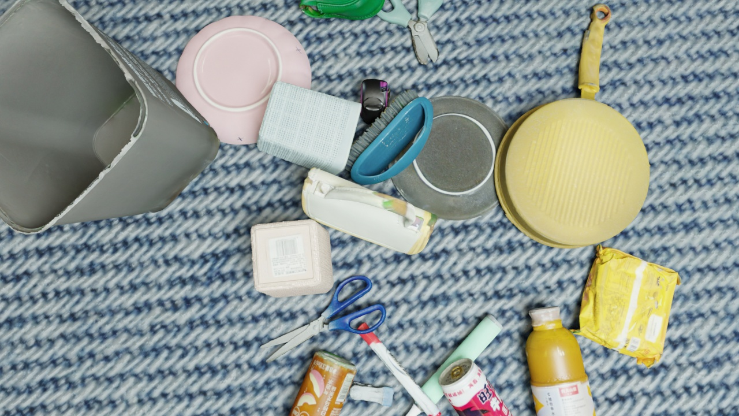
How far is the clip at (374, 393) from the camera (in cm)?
67.3
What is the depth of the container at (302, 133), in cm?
68.1
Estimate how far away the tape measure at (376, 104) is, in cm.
71.7
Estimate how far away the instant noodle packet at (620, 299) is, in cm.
67.4
